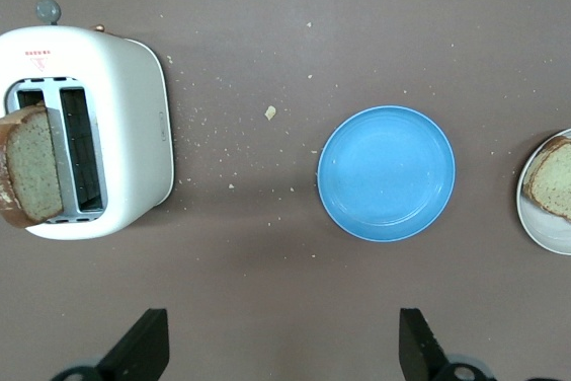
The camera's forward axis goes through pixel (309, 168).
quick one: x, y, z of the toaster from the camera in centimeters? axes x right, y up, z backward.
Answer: (-21.3, 8.7, -39.2)
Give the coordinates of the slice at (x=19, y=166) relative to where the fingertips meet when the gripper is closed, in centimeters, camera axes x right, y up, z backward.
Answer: (-24.8, 6.4, -18.2)
